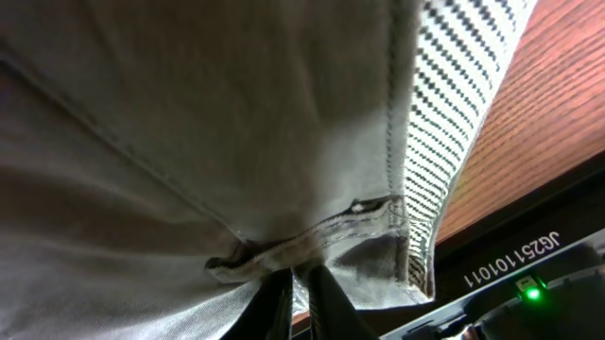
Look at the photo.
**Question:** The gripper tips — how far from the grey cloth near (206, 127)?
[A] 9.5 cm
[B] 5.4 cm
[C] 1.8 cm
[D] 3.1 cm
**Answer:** B

